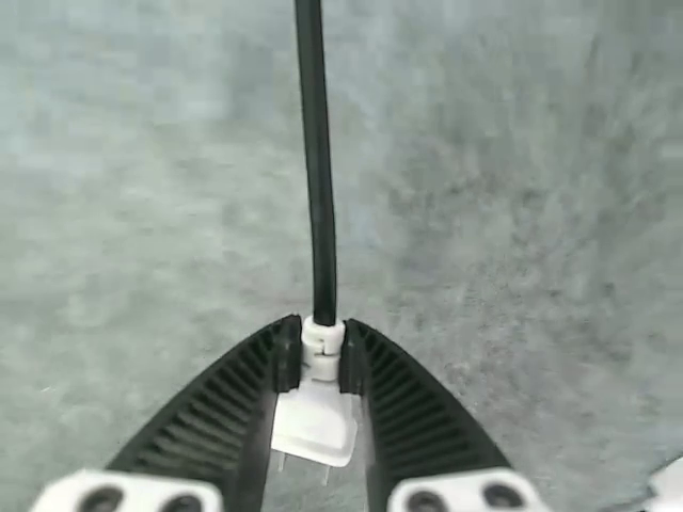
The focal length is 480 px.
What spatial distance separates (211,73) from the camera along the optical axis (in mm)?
147

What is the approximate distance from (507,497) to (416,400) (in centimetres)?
2.7

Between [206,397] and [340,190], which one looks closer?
[206,397]

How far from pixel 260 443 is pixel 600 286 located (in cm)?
14.1

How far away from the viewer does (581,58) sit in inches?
5.67

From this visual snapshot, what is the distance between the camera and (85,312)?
18.2 cm

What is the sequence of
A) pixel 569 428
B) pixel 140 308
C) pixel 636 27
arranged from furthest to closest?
pixel 569 428 → pixel 140 308 → pixel 636 27

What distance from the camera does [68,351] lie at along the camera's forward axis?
0.621ft

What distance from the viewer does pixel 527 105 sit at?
15.0 cm

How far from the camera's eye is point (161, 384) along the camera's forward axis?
7.71 inches

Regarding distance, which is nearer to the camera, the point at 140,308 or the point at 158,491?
the point at 158,491

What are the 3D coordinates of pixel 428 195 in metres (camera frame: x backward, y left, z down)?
(-0.164, -0.026, -0.021)

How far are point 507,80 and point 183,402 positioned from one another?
4.98 inches

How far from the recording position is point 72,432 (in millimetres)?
205

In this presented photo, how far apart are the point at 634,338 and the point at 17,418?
25.4 centimetres

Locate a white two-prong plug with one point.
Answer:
(315, 417)

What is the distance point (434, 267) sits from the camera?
0.175 meters

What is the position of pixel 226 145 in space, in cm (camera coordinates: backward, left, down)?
(-15.6, 4.1, -3.6)
